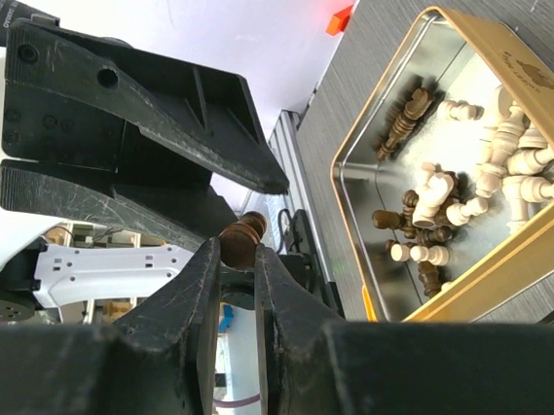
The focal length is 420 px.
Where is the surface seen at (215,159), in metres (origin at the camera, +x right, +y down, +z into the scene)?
(-0.022, -0.017, 0.148)

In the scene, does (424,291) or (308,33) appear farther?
(308,33)

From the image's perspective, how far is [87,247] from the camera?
51.2 centimetres

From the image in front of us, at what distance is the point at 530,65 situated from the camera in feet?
0.881

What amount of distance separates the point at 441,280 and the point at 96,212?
27.3cm

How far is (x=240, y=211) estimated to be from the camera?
892 millimetres

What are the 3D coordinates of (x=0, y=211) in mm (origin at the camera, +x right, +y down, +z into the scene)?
(-239, 3, 344)

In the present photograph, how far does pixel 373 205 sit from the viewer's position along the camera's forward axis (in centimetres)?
42.1

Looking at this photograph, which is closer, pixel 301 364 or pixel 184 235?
pixel 301 364

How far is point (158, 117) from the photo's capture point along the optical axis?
15.5 cm

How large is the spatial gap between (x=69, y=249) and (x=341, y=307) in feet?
1.075

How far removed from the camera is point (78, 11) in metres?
0.547

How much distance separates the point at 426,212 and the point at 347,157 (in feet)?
0.377

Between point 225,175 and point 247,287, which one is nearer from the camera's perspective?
point 225,175

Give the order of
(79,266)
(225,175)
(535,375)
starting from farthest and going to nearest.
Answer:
(79,266) > (225,175) > (535,375)

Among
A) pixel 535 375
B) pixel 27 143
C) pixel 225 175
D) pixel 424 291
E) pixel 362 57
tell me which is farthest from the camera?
pixel 362 57

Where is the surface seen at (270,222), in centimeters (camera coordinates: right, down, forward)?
(-1.3, 2.5, 73.4)

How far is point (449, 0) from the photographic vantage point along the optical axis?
1.224 feet

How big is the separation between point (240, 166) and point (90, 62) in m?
0.074

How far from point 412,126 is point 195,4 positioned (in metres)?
0.361

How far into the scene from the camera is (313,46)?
2.121 ft

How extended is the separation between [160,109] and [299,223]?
18.27 inches

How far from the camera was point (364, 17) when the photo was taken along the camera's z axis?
0.509m
